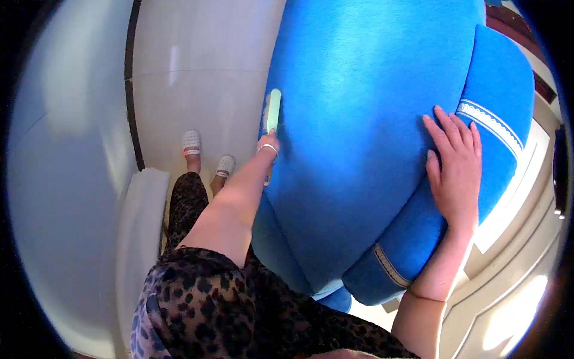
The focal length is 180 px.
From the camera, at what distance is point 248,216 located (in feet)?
1.061

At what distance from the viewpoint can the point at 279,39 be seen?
615mm

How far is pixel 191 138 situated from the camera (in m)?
0.805

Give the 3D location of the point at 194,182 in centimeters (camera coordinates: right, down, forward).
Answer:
(-37.8, 5.0, 68.3)

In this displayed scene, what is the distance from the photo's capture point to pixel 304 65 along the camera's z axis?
19.72 inches

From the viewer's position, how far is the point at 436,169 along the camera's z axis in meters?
0.186

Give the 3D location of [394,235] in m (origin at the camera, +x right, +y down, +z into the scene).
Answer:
(0.209, 0.129, 0.298)

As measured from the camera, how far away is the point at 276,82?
26.81 inches

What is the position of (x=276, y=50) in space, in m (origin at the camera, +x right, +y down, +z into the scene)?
(-0.045, -0.494, 0.644)

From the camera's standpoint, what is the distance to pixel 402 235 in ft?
0.918

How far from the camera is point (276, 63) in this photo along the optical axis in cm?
65.8

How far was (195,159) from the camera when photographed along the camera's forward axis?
84.2 centimetres
